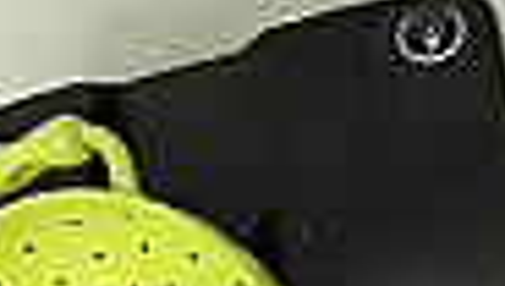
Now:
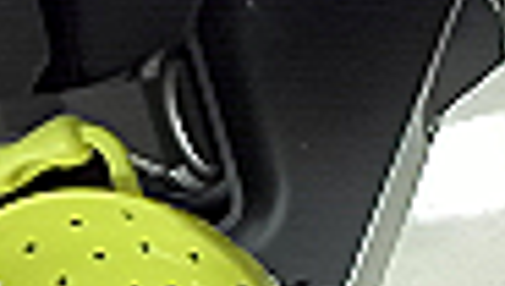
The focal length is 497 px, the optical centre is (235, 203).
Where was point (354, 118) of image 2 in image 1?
out of view
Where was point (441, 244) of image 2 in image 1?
out of view
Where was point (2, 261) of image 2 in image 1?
moved
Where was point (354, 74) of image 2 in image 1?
out of view
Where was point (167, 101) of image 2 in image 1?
out of view
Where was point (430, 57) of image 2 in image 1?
out of view
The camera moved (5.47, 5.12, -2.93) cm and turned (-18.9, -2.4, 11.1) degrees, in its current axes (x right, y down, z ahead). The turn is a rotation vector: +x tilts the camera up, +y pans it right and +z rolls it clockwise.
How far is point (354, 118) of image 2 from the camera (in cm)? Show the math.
Match in image 1: out of view, so can't triangulate
Estimated depth: about 40.2 cm
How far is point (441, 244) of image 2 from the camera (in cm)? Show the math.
Match in image 1: out of view, so can't triangulate
Estimated depth: about 70.0 cm
